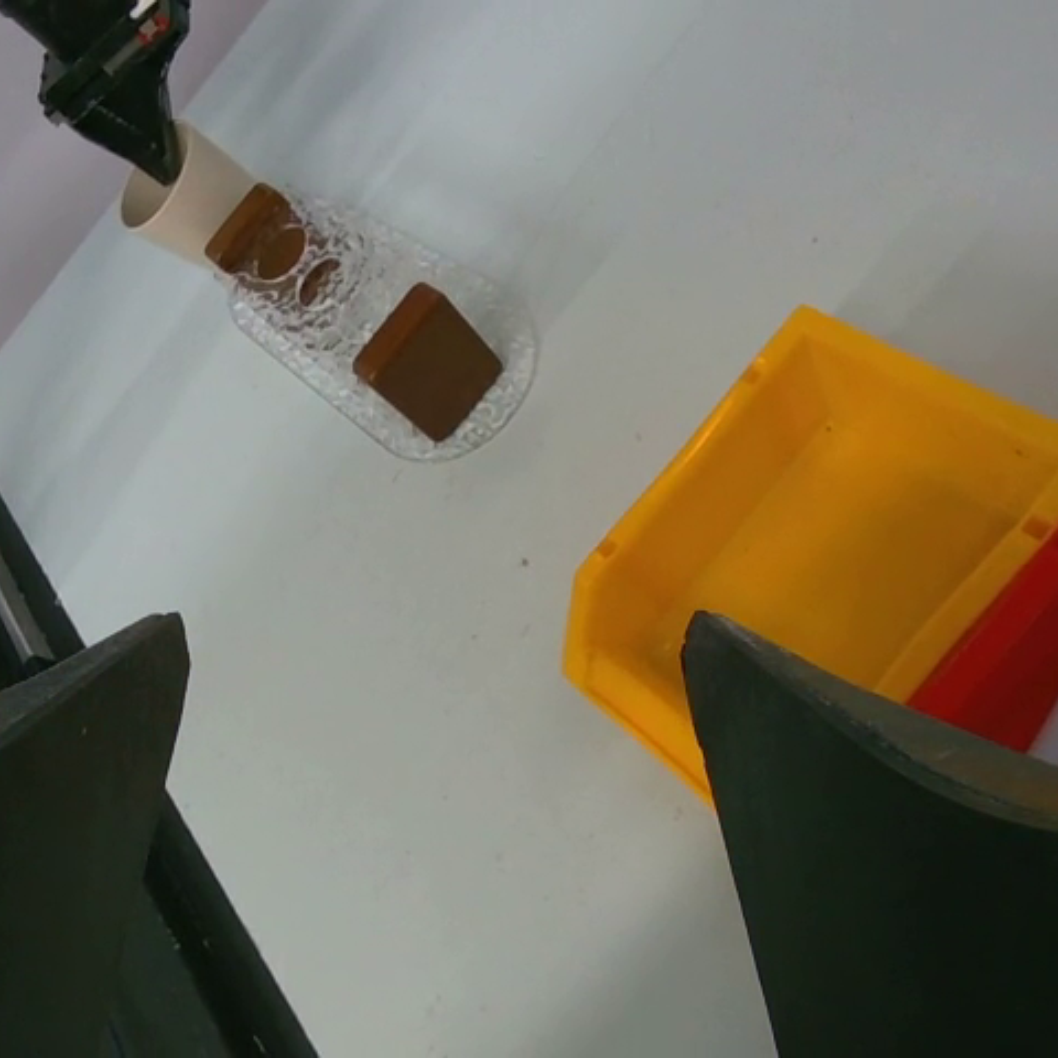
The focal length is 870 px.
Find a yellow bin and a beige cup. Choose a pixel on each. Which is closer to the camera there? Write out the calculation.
Yellow bin: at (854, 505), depth ~ 37.7 cm
Beige cup: at (181, 214), depth ~ 53.3 cm
Compare the depths: 37.7 < 53.3
Answer: yellow bin
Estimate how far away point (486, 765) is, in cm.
42.4
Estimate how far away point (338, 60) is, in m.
0.683
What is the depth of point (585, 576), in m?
0.346
